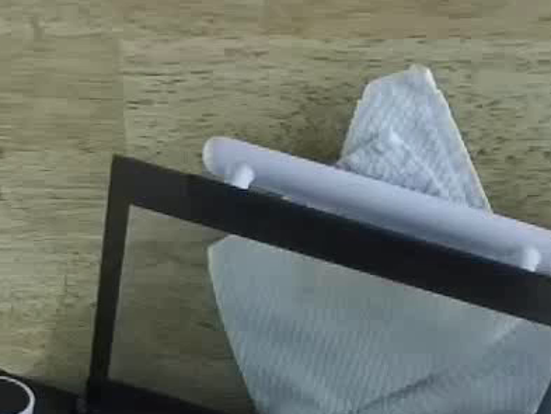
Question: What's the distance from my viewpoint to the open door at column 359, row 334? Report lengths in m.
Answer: 0.584 m

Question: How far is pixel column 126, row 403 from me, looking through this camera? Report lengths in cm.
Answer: 62.5 cm

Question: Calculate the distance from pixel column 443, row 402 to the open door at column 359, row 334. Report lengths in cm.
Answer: 6.7 cm

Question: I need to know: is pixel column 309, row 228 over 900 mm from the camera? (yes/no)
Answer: no

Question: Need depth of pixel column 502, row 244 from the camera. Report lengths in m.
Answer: 0.552 m

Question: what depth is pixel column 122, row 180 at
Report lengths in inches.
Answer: 22.4 in

